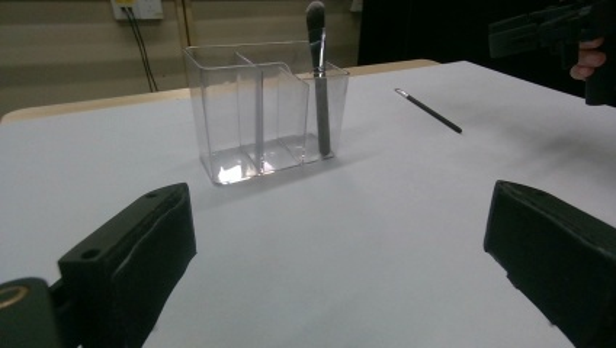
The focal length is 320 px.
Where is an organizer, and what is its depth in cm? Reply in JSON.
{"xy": [254, 84], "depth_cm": 23.3}
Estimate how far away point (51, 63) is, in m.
1.14
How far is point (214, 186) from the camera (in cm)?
26.9
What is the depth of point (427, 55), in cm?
141.2
